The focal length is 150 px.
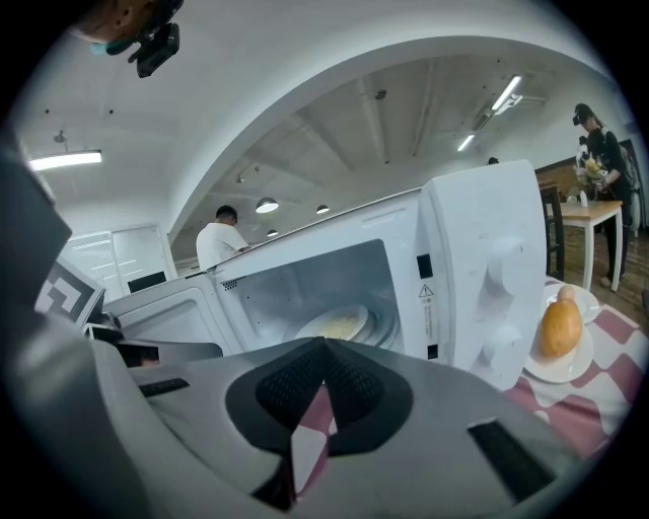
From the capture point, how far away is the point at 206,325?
0.219m

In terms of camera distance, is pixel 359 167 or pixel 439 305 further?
pixel 359 167

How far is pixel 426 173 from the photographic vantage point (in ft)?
11.259

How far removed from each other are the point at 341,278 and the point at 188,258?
448.7 centimetres

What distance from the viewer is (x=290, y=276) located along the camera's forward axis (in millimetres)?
451

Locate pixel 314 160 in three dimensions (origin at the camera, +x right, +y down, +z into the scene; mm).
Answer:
(-179, -2334, 3154)

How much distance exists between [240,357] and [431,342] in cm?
17.1

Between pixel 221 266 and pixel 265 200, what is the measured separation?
3.053 meters

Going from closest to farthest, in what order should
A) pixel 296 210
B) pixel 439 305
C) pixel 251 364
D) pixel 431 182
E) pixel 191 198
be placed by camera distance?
1. pixel 251 364
2. pixel 431 182
3. pixel 439 305
4. pixel 191 198
5. pixel 296 210

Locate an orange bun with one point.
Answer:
(561, 327)

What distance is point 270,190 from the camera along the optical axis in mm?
3590

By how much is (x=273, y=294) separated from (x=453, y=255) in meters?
0.383

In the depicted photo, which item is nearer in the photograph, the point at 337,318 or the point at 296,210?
the point at 337,318

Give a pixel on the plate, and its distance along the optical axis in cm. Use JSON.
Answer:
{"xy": [341, 325], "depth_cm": 28.4}

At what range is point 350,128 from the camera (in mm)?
2363

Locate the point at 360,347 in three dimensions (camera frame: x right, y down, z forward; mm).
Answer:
(23, 53, 86)

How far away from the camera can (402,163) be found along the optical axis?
11.838 ft

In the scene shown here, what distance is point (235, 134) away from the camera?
1025 millimetres

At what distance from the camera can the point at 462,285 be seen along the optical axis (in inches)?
3.36
